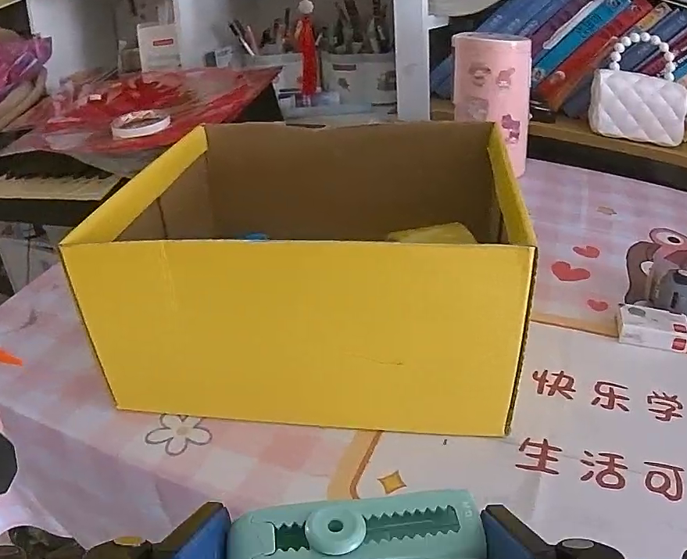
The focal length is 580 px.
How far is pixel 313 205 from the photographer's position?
1.575 ft

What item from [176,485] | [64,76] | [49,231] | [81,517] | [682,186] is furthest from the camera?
[49,231]

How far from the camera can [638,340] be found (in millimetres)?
373

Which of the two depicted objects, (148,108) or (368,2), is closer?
(148,108)

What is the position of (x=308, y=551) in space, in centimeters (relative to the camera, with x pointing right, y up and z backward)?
(-0.8, -6.0, -12.0)

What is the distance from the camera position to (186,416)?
1.100 feet

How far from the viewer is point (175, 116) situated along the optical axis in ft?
2.459

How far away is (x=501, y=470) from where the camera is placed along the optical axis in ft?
0.947

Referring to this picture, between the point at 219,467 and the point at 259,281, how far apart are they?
10.7cm

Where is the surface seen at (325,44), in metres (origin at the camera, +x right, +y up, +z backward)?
(-0.032, 0.417, -0.975)

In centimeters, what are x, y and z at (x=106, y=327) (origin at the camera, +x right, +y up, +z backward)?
(-13.2, -2.4, -30.7)

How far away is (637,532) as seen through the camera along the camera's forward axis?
0.245 meters

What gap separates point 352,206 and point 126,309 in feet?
0.746

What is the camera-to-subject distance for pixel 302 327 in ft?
0.942

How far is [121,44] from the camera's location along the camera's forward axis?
1.146 m

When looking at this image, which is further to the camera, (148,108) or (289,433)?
(148,108)

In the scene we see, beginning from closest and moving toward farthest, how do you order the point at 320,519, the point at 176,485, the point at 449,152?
the point at 320,519
the point at 176,485
the point at 449,152

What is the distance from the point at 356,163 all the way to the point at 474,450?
0.248 meters

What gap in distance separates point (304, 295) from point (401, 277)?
47 millimetres

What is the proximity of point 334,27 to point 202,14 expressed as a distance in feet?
0.757

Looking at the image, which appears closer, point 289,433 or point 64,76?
point 289,433

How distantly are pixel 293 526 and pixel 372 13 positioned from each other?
963 millimetres

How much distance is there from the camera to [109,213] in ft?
1.067
